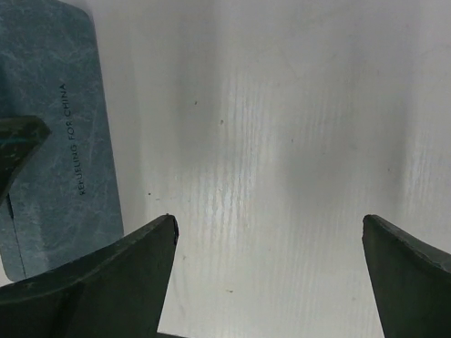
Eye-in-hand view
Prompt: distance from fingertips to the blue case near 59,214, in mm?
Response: 130

